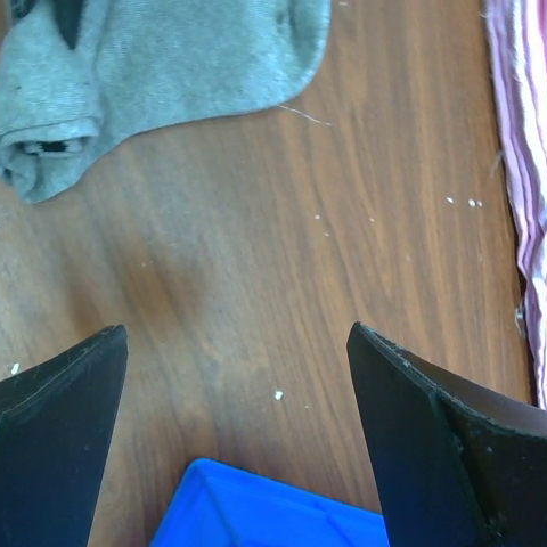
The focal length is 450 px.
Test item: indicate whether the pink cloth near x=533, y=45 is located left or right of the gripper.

My answer: right.

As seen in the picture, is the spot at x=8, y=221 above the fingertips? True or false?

True.

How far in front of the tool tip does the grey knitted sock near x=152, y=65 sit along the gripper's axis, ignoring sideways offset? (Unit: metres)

It's 0.132 m.

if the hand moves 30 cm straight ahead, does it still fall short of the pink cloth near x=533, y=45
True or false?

False

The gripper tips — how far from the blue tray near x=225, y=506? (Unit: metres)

Distance is 0.106 m.

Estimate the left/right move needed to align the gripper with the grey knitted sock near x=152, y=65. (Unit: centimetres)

From here, 4.1 cm left.

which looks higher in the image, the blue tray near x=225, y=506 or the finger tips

The finger tips are higher in the image.

